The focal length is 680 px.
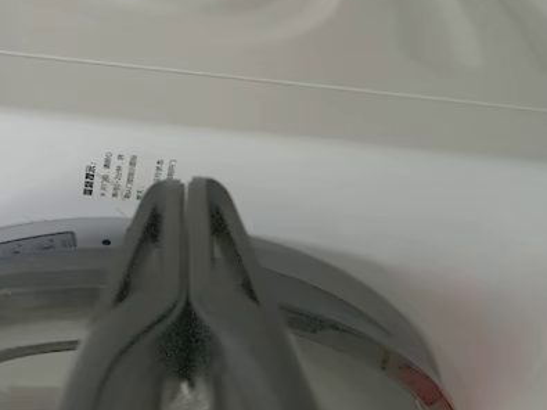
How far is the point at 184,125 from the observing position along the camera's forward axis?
1.102 ft

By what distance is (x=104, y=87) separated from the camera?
33.3 cm

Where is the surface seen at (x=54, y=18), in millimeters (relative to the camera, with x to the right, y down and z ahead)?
(-123, -105, 361)

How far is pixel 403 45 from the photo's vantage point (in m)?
0.427

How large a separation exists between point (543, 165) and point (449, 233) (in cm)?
6.4

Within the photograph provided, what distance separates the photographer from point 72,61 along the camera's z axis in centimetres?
33.9

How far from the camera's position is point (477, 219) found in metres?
0.410

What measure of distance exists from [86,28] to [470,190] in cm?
23.2

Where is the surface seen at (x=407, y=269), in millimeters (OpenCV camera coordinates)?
(79, 36, 433)

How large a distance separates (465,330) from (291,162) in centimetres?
18.8

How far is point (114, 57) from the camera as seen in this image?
34.7 centimetres

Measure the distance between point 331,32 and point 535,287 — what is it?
0.199 meters

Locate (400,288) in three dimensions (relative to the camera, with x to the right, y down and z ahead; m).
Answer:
(0.076, 0.049, 0.444)

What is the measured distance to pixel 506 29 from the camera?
47.1 centimetres

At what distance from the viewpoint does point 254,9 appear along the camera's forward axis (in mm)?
417

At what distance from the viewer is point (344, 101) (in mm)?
375

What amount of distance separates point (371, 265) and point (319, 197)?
6.6 centimetres
